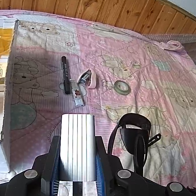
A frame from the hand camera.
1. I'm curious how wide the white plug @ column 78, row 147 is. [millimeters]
20 mm.
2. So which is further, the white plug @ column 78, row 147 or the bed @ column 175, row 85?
The bed.
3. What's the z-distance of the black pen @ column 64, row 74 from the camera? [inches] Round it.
17 in.
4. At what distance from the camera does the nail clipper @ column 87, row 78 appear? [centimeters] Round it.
44 cm.
